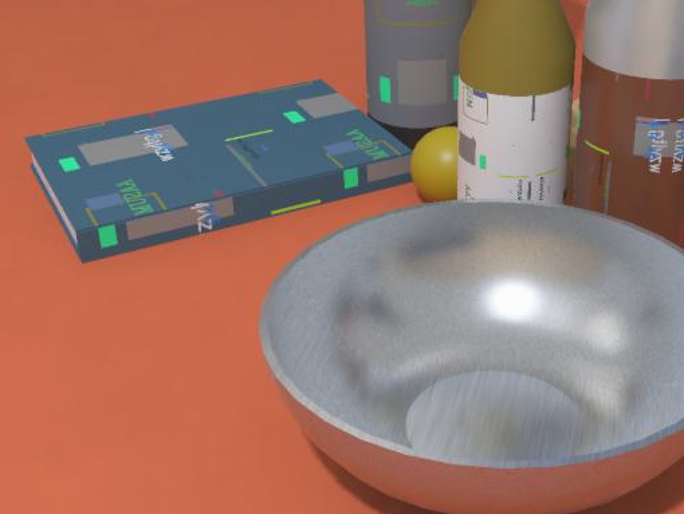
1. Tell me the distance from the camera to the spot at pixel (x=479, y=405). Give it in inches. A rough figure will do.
16
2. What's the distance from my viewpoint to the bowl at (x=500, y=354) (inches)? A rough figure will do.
17
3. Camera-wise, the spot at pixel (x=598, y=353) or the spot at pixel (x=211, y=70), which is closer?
spot at pixel (x=598, y=353)
